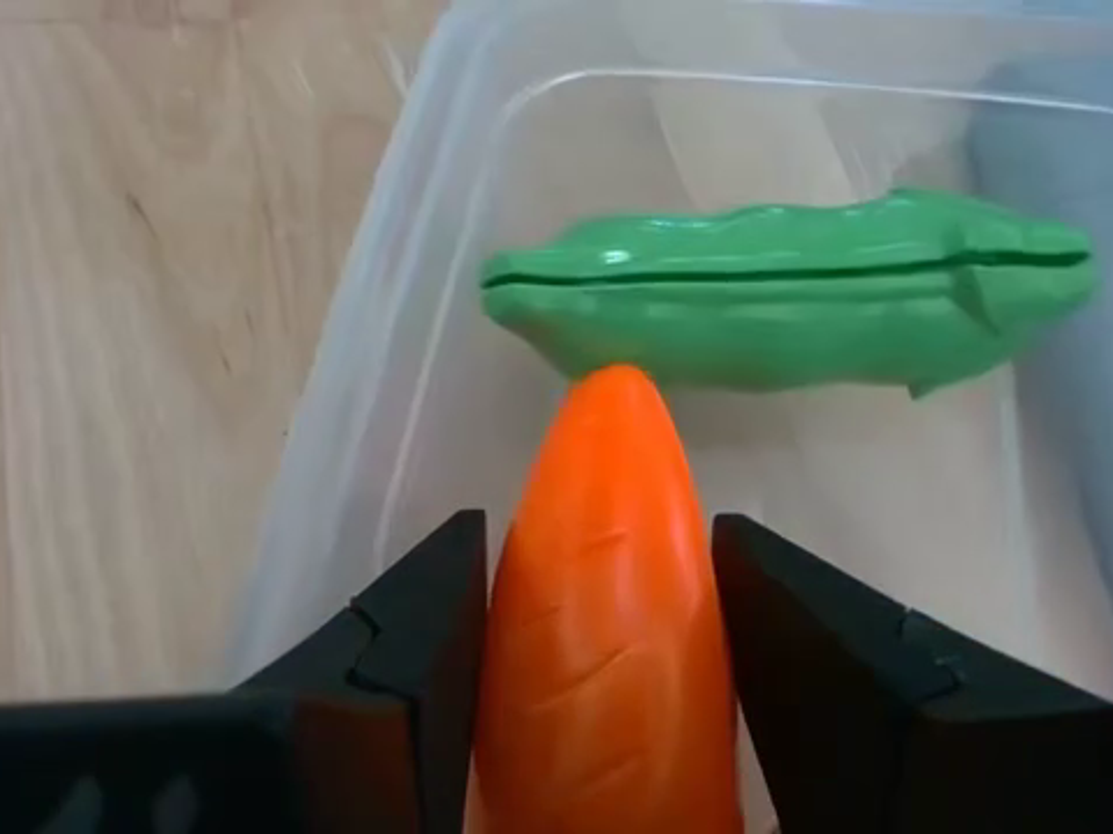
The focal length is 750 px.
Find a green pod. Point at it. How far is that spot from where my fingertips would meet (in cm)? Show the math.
Where the fingertips would meet: pixel (615, 555), depth ≈ 11.0 cm
Green pod: pixel (893, 290), depth ≈ 11.9 cm
Forward = object depth - fingertip depth = 11.9 - 11.0 = 0.9 cm
Right of the fingertips ≈ 4.5 cm
Down from the fingertips ≈ -4.0 cm
Distance = √(forward² + right² + down²) = √(0.9² + 4.5² + (-4.0)²) = 6.1 cm
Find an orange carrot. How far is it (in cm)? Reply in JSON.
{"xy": [604, 749], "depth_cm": 8.2}
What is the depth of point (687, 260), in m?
0.115
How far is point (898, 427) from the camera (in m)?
0.154
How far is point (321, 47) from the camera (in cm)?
15.3
